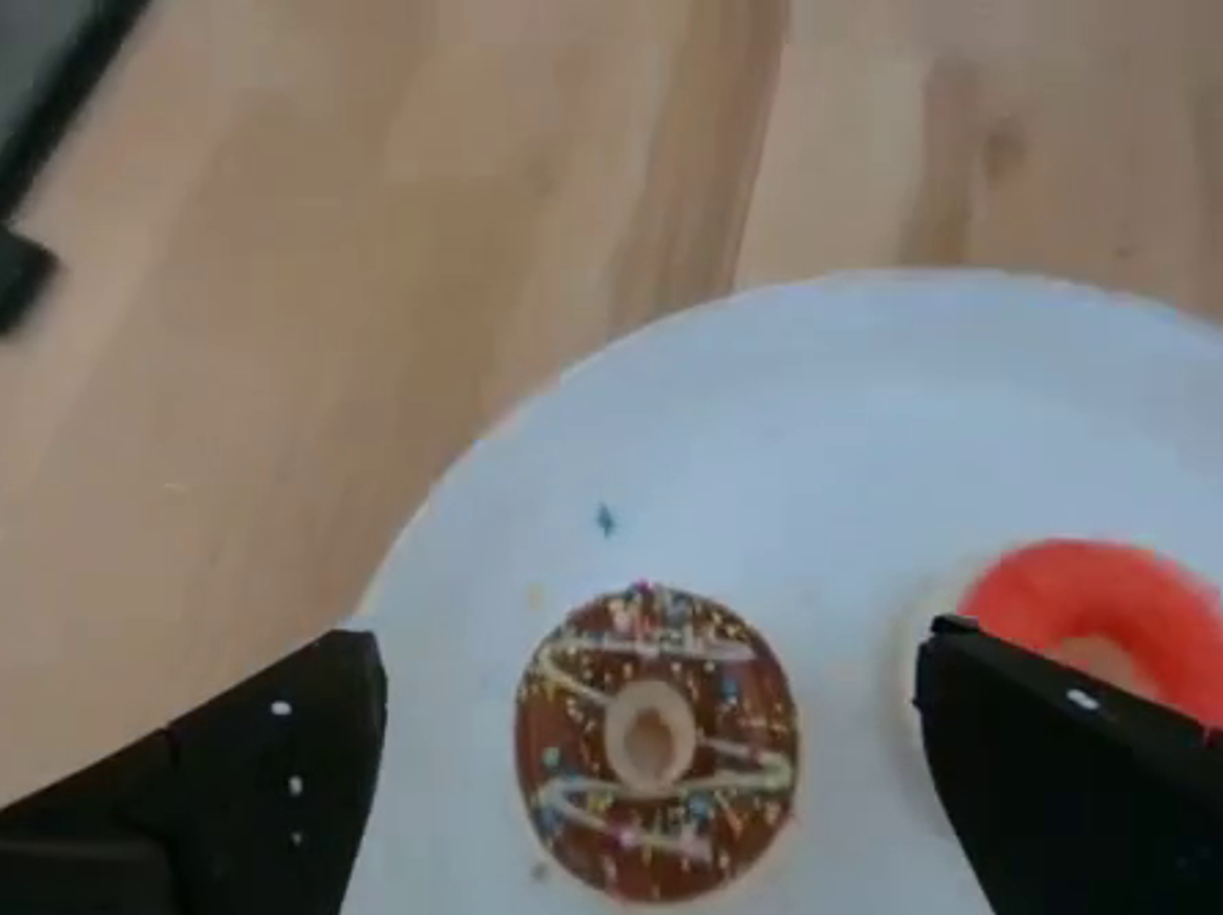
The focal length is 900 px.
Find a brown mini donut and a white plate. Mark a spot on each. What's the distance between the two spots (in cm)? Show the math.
Brown mini donut: pixel (655, 737), depth ≈ 13.4 cm
White plate: pixel (845, 430), depth ≈ 15.2 cm
Gap across the image ≈ 5.8 cm
Depth gap = 15.2 - 13.4 = 1.8 cm
Straight-line distance = √(gap across the image² + depth gap²) = √(5.8² + 1.8²) = 6.1 cm
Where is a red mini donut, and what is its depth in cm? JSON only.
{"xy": [1070, 589], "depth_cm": 13.2}
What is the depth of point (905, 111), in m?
0.20
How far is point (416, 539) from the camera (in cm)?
14.9
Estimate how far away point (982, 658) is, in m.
0.09
